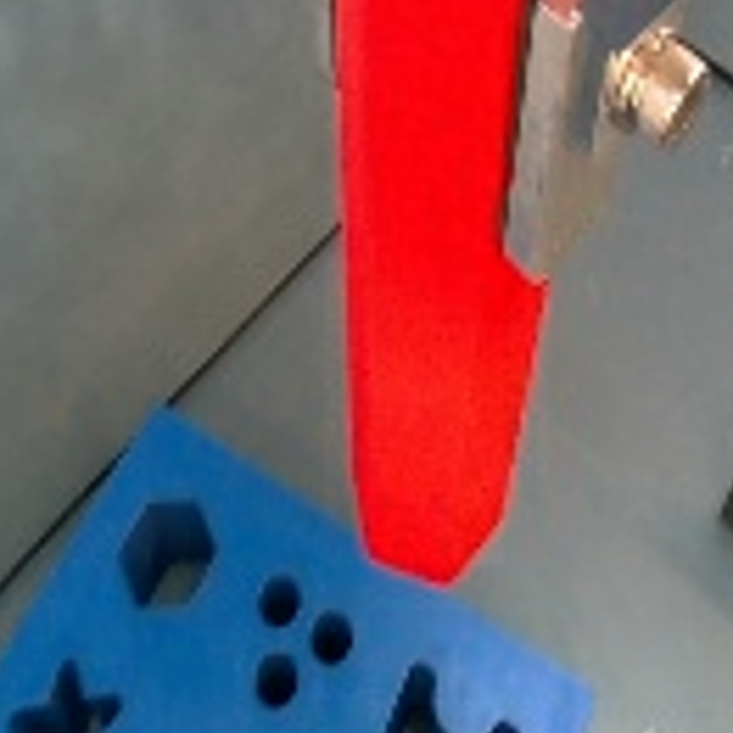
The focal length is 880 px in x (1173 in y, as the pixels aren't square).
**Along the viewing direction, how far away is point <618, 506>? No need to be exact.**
46 cm.

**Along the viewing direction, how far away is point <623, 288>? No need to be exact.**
52 cm.

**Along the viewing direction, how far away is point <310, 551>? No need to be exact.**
40 cm.

